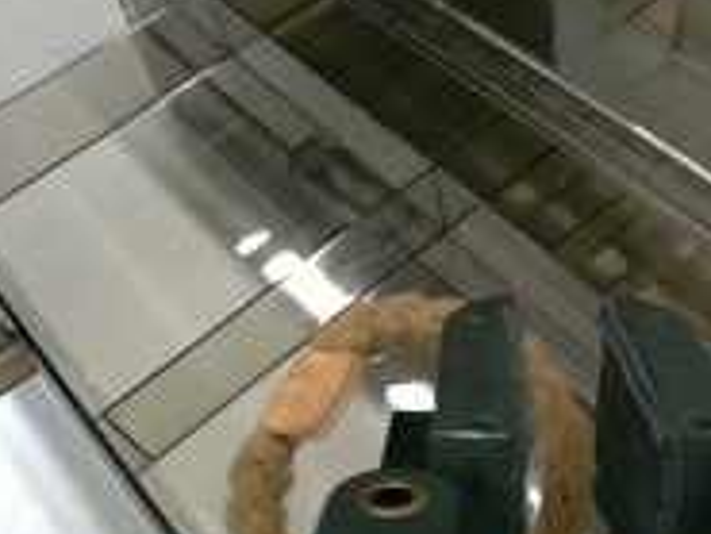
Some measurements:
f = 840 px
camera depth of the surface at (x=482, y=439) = 7cm
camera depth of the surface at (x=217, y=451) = 21cm
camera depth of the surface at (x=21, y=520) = 21cm
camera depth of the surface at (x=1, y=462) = 22cm
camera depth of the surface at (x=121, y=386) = 23cm
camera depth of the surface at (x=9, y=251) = 27cm
